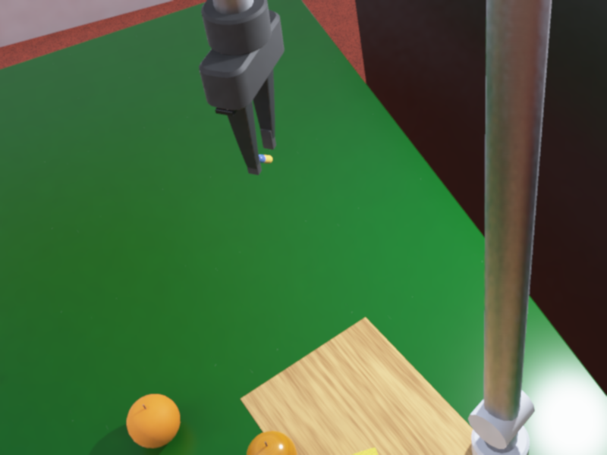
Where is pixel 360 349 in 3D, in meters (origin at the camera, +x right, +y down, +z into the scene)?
(0.087, 0.186, 1.077)

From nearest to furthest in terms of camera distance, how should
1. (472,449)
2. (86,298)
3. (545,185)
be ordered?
(472,449) → (86,298) → (545,185)

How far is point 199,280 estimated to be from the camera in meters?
1.235

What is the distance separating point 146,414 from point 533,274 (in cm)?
94.2

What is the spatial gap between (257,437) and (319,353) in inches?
7.37

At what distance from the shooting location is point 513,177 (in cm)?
56.3

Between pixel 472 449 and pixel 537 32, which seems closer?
pixel 537 32

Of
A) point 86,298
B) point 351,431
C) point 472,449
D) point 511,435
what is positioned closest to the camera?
point 511,435

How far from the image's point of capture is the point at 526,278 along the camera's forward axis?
2.166ft

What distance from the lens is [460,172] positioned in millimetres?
1777

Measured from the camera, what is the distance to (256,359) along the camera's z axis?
43.26 inches

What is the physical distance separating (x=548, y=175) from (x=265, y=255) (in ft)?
1.813

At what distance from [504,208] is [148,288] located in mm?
797

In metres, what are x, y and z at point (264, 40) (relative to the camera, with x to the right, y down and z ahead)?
(-0.042, -0.201, 0.762)

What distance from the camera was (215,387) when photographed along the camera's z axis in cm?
107.7

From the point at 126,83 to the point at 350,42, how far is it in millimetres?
1587

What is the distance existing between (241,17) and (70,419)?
683 mm

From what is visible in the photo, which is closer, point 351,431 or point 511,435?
point 511,435

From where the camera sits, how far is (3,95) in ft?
5.900

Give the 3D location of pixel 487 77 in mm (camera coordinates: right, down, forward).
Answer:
(134, -109, 517)

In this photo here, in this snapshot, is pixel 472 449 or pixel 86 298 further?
pixel 86 298

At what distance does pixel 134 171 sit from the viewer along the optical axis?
1.483 m

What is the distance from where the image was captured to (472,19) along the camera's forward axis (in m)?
1.409
